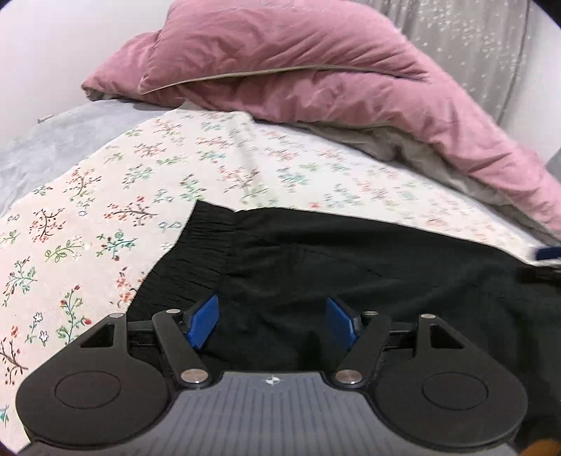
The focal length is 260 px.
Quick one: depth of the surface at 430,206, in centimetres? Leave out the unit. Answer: 39.8
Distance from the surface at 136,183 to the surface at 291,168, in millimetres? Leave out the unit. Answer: 222
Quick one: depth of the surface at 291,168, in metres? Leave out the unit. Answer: 0.380
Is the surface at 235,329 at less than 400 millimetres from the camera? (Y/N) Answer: Y
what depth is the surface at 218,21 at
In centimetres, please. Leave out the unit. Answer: 43.8
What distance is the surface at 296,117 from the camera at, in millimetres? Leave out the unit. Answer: 514
